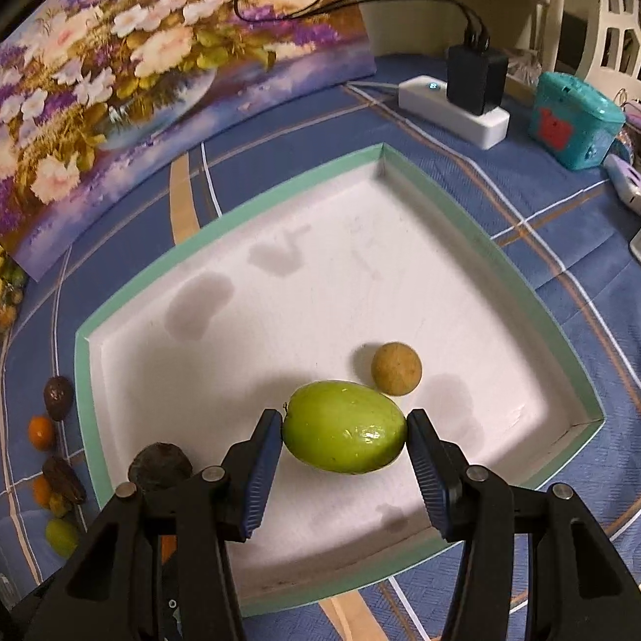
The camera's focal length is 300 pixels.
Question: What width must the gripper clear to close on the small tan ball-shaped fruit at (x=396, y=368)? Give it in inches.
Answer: 0.9 in.

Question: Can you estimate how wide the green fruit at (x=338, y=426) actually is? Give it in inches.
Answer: 1.8 in.

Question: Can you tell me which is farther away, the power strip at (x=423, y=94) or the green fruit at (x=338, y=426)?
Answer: The power strip.

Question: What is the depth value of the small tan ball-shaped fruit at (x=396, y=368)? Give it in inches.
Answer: 5.5 in.

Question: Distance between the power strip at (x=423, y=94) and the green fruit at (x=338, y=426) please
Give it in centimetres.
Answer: 30.4 cm.

